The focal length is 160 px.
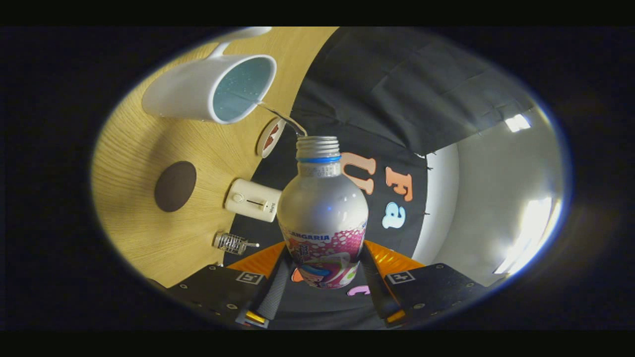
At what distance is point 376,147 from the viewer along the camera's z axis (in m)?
1.012

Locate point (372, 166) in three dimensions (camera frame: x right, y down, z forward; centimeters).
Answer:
(32.5, -13.6, 101.6)

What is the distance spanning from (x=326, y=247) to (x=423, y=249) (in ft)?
5.274

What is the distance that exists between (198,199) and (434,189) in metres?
1.668

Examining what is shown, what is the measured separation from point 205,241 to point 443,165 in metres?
1.965

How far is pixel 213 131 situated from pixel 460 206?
203.3 cm

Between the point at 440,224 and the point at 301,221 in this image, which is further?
the point at 440,224

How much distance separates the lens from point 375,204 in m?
0.968

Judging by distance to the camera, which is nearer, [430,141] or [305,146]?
[305,146]

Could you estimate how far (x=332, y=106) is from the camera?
795mm

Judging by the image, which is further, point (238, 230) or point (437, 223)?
point (437, 223)

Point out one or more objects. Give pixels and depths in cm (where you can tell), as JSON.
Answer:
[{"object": "silver bottle", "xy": [322, 208], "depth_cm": 9.4}, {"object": "wooden table", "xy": [133, 149]}, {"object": "cream toaster", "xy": [252, 200], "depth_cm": 48.2}, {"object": "white mug", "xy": [199, 91]}, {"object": "dark brown round coaster", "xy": [174, 186]}, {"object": "thin clear stream", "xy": [281, 115]}]

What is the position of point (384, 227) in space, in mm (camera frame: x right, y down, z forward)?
(397, 310, 957)

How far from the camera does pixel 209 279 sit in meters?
0.060

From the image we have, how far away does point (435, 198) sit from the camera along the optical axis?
1279 mm

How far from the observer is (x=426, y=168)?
1.192 metres

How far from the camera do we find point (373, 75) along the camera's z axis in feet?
1.851

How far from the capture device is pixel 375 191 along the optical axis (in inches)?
38.82
